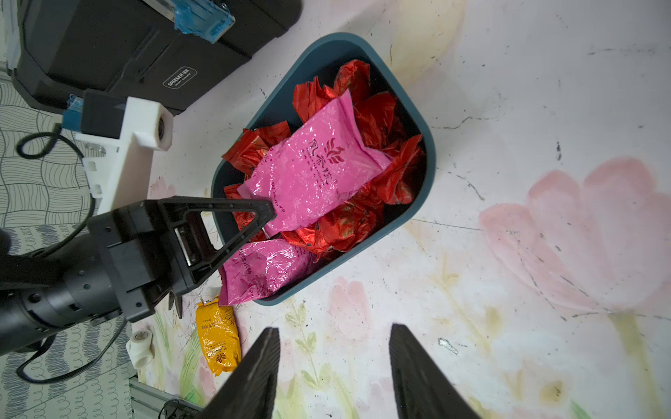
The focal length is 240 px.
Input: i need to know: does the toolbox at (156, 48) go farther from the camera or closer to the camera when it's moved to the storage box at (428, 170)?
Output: closer
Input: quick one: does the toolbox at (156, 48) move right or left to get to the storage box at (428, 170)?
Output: right
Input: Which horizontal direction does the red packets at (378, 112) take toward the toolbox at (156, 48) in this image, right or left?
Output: left
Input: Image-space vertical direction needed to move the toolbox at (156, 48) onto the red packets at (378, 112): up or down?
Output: down
